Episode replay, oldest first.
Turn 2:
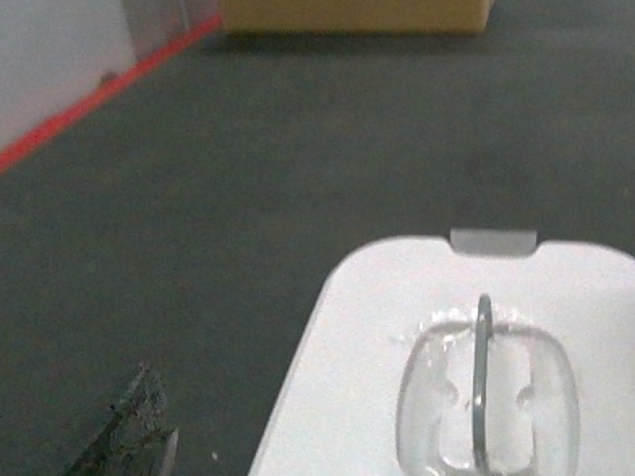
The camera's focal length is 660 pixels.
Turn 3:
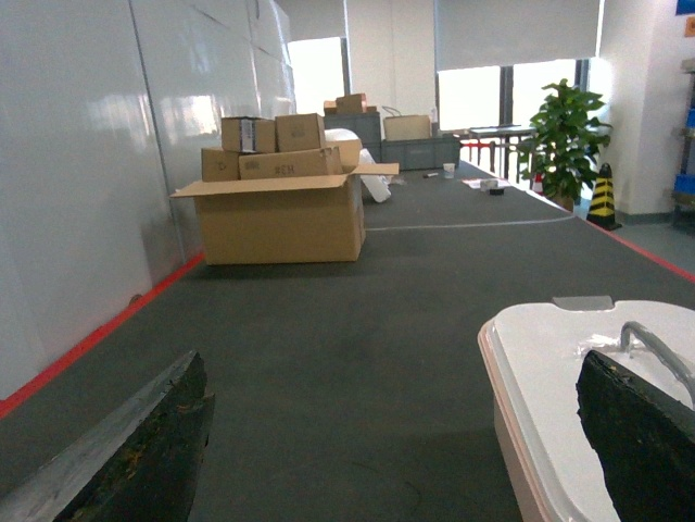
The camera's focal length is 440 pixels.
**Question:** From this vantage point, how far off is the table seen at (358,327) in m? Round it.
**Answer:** 0.87 m.

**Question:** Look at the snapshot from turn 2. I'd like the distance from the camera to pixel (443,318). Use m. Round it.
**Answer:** About 0.43 m.

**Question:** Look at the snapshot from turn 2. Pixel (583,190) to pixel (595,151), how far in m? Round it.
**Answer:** Just about 0.09 m.

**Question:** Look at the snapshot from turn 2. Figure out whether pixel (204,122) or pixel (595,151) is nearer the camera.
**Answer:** Pixel (595,151) is the nearer one.

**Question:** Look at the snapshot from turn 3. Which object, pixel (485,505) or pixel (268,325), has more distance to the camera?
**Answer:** pixel (268,325)

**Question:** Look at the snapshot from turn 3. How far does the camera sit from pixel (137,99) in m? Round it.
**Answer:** About 1.16 m.

